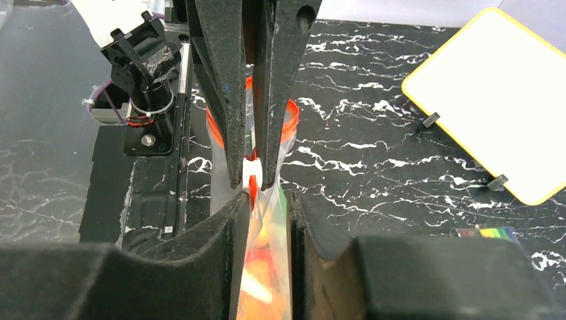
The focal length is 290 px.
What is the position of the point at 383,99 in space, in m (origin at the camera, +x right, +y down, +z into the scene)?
(0.194, -0.124, 0.559)

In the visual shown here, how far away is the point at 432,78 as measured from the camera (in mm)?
521

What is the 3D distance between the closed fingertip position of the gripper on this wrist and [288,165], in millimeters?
310

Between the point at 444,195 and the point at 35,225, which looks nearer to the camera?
the point at 35,225

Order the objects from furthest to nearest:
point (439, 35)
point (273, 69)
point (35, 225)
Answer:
1. point (439, 35)
2. point (35, 225)
3. point (273, 69)

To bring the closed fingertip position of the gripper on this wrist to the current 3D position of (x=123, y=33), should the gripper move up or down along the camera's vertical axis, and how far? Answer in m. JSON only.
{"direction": "up", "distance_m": 0.171}

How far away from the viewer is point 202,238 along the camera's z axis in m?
0.083

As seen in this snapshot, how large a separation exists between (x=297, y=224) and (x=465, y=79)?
542 millimetres

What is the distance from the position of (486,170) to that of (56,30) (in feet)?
2.657

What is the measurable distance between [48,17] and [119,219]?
454 millimetres

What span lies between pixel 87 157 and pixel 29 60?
23.7 cm

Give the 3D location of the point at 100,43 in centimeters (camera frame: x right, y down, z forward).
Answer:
(-22.3, -14.5, 34.8)

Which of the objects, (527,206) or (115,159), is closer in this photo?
(115,159)

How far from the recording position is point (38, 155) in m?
0.412

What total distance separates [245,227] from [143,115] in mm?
388

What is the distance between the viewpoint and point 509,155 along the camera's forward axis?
46.9 centimetres

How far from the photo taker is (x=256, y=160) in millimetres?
142

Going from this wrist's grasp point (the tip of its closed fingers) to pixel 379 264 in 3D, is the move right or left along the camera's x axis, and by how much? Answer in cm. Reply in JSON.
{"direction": "right", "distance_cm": 1.9}

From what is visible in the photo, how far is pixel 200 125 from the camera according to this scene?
474 mm

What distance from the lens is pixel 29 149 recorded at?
415mm

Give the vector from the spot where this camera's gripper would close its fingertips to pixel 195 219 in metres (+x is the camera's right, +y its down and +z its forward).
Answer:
(-0.113, 0.061, 0.248)

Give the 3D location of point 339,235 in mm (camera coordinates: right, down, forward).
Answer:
(17, 22, 87)

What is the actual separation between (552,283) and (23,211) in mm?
744

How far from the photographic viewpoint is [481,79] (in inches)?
19.51

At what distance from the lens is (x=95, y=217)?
0.378 meters

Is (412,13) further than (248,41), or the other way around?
(412,13)

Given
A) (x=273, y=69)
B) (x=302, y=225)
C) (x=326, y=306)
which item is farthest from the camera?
(x=273, y=69)
